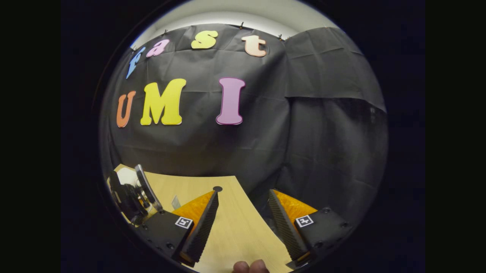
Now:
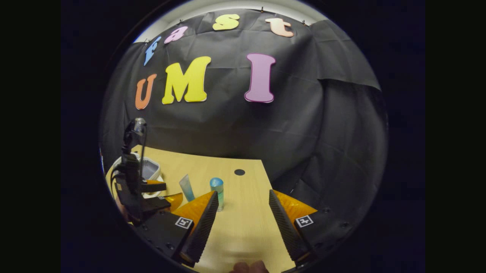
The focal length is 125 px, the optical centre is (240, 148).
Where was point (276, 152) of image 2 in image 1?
[248, 168]
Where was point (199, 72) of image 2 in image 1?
[175, 95]
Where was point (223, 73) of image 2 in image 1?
[196, 97]
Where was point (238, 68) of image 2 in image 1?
[210, 92]
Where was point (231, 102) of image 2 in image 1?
[204, 125]
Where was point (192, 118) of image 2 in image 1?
[168, 140]
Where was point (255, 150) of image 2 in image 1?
[227, 167]
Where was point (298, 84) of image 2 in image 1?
[265, 104]
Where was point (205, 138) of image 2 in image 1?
[182, 159]
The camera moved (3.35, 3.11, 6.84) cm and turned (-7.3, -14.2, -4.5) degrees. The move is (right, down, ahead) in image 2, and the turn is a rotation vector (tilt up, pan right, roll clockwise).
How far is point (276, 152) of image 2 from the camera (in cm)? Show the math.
In image 1: (248, 168)
Lens distortion: small
With the camera's turn undone = (248, 168) rotated by (7.3, 14.2, 4.5) degrees = (279, 154)
Parallax in x = 279 - 276 = 3 px, too small to triangulate
Depth ≈ 82.2 cm
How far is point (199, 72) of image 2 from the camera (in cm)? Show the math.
In image 1: (175, 95)
Lens distortion: too large to triangulate
Depth ≈ 60.9 cm
